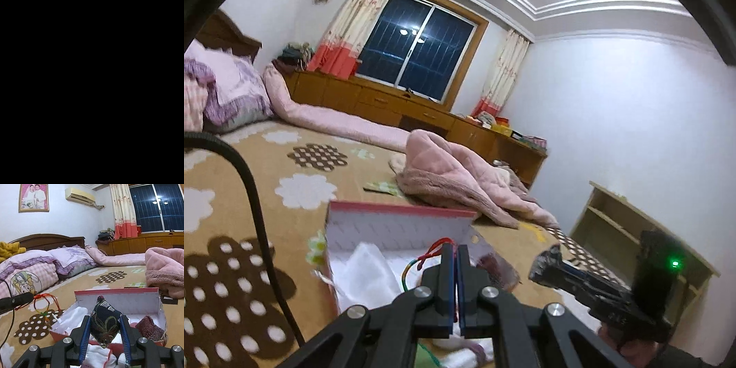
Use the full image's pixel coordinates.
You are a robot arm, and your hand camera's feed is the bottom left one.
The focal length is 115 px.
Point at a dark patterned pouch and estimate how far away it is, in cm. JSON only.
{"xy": [105, 322], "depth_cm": 10.8}
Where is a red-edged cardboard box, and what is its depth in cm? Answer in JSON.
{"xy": [117, 292], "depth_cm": 34.1}
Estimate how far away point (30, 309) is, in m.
0.544
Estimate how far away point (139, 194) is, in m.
2.117
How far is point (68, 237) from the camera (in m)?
1.799
